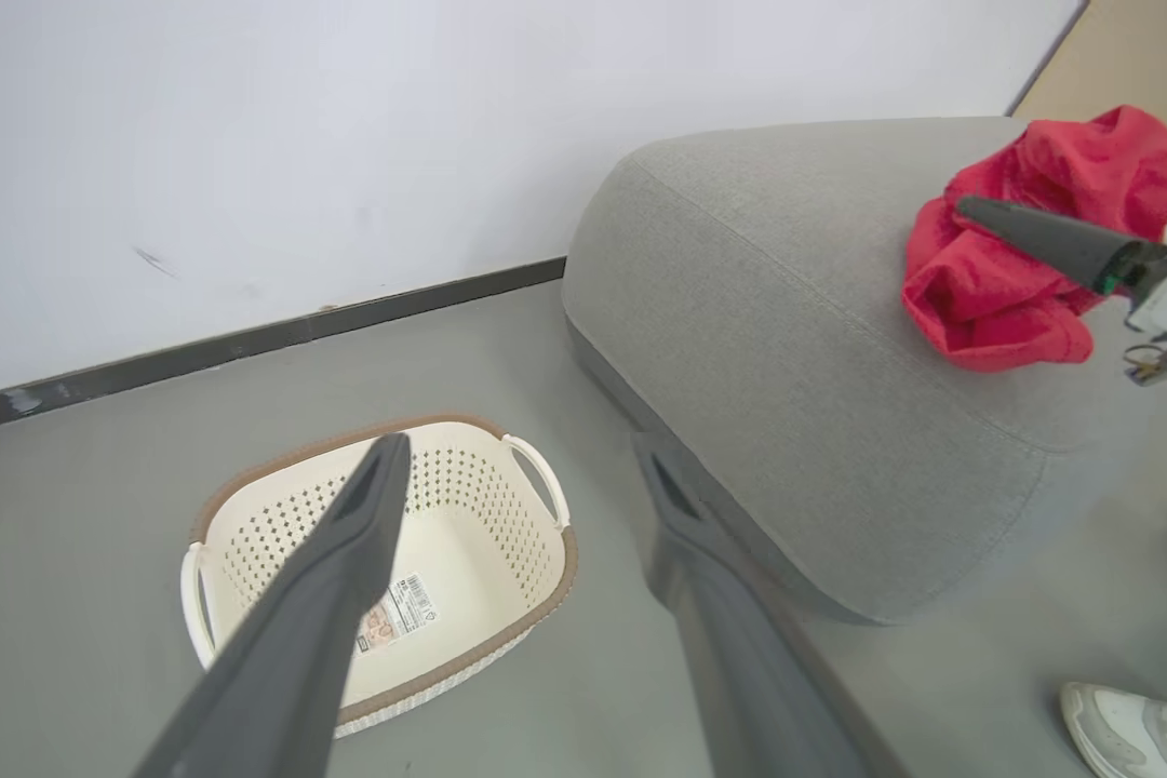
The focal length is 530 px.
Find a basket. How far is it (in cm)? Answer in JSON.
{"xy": [485, 547], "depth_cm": 59.4}
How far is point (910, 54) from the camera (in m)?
1.120
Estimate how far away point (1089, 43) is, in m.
1.158
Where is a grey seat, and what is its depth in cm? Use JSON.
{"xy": [888, 466], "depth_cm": 40.8}
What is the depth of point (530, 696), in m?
0.499
